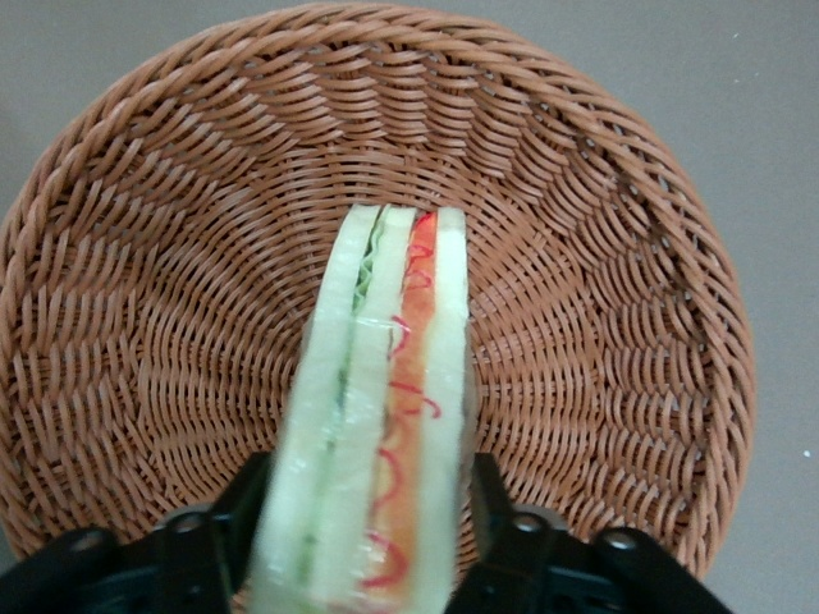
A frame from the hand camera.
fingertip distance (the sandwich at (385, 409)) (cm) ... 3.5
